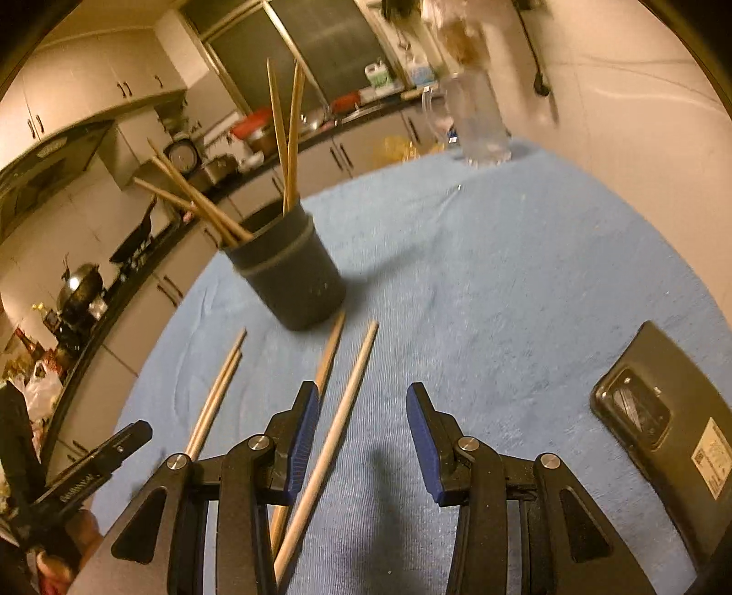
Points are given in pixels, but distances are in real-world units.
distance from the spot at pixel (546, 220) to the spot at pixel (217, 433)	36.1 centimeters
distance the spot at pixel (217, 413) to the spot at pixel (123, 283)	109.9 centimeters
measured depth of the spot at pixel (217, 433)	20.6 centimeters
